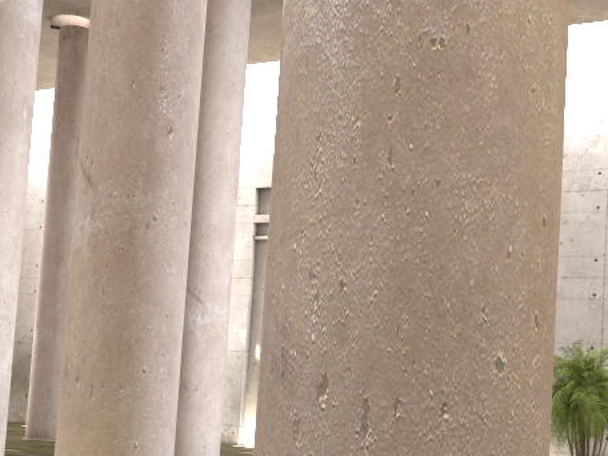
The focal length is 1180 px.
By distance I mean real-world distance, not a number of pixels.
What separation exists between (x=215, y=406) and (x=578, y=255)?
1396 cm

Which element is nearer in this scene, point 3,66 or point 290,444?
point 290,444

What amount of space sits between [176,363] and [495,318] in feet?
17.2

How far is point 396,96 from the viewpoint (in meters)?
2.95

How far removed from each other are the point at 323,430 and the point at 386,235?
0.50m

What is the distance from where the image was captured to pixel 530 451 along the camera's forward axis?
2955mm

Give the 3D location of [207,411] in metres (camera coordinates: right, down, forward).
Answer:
(-1.42, 2.69, 17.20)

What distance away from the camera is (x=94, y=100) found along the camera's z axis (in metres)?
7.99

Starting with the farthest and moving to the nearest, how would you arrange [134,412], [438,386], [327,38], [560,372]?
[560,372]
[134,412]
[327,38]
[438,386]

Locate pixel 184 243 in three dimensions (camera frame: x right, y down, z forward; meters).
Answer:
(-0.81, 0.11, 8.01)

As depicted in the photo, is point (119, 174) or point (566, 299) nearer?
point (119, 174)

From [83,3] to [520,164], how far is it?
2685cm

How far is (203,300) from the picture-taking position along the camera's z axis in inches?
684

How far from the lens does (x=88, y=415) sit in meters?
7.59

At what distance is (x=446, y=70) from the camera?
9.68 feet

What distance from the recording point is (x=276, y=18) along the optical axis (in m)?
28.9

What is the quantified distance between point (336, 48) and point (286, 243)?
1.69 feet

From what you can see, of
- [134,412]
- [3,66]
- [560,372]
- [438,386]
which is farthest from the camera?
[560,372]

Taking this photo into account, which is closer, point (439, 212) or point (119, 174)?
point (439, 212)

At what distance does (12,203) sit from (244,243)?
19547mm

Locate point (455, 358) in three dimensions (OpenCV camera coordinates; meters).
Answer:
(0.37, 0.32, 2.86)

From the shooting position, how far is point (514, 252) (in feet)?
9.70

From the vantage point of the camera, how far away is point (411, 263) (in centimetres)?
288
